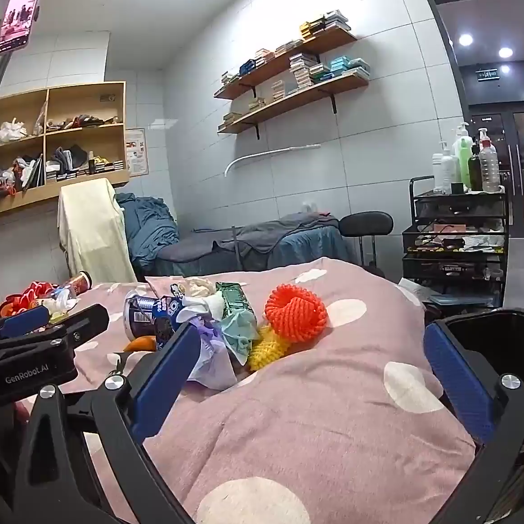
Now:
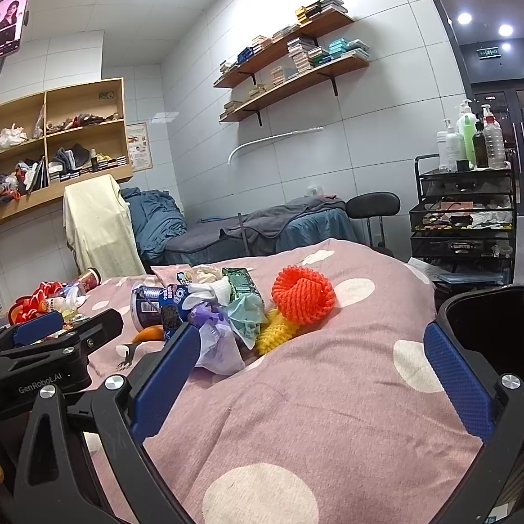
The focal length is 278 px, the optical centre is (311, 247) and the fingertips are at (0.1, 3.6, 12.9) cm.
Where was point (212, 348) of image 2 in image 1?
[206, 363]
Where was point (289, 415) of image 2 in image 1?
[281, 431]
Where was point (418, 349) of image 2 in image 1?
[408, 371]
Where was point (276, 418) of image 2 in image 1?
[269, 433]
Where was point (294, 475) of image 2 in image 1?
[287, 489]
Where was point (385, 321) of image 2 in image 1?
[376, 343]
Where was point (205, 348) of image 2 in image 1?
[200, 362]
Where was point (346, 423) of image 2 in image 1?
[337, 440]
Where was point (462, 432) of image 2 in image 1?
[448, 449]
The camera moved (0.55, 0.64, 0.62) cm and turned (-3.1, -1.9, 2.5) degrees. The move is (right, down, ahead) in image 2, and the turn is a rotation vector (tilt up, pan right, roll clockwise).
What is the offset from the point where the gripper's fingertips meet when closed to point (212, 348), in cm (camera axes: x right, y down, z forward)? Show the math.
Match in image 1: (206, 363)
Lens distortion: too large to triangulate
Depth by eye ≈ 24.5 cm
Right of the camera ≈ -9.7 cm
Down from the camera ≈ 9.8 cm
Offset = (right, down, depth) − fingertips = (-9.7, 9.8, 24.5) − (0.1, 3.6, 12.9) = (-9.8, 6.2, 11.6) cm
Between the fingers? no
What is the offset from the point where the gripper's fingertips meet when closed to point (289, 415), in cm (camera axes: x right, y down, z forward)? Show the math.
Match in image 1: (281, 431)
Lens distortion: too large to triangulate
Depth by eye ≈ 17.8 cm
Right of the camera ≈ -1.6 cm
Down from the camera ≈ 12.4 cm
Offset = (right, down, depth) − fingertips = (-1.6, 12.4, 17.8) − (0.1, 3.6, 12.9) = (-1.7, 8.8, 4.9) cm
Between the fingers? no
